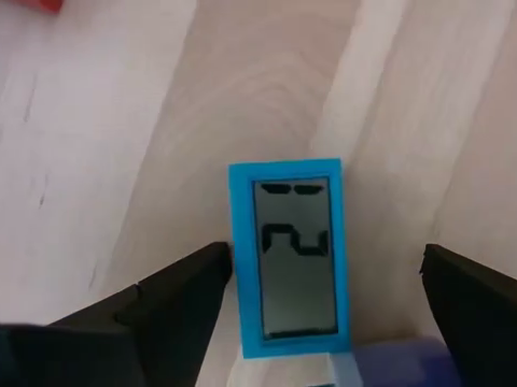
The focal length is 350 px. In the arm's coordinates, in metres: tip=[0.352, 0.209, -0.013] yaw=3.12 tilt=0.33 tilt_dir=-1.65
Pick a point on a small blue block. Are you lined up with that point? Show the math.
Small blue block: at (287, 258)
Spot straight below the gripper: (322, 257)
Gap right in the picture ≈ -0.011 m
Gap up in the picture ≈ 0.002 m
Picture right, in the arm's axes = (cos(yaw), sin(yaw)) = (cos(3.12), sin(3.12)) = (-1.000, 0.022)
Picture up, in the arm's axes = (-sin(yaw), cos(yaw)) = (-0.022, -1.000)
Move = gap right * picture right + gap up * picture up = -0.011 * (-1.000, 0.022) + 0.002 * (-0.022, -1.000) = (0.011, -0.002) m
Target = tip + move = (0.352, 0.209) + (0.011, -0.002) = (0.363, 0.207) m
Length of the move = sqrt(0.011^2 + (-0.002)^2) = 0.011 m
Lined up (within 0.02 m)? 0.011 < 0.02, so yes
